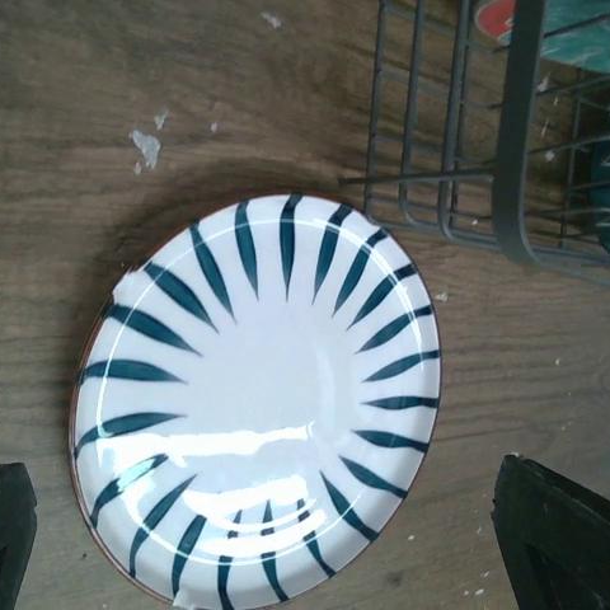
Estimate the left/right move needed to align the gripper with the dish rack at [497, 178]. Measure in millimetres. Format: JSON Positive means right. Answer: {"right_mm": 74}
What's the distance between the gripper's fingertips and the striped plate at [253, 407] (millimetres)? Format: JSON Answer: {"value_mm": 148}
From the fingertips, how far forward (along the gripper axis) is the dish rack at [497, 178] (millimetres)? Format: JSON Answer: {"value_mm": 88}
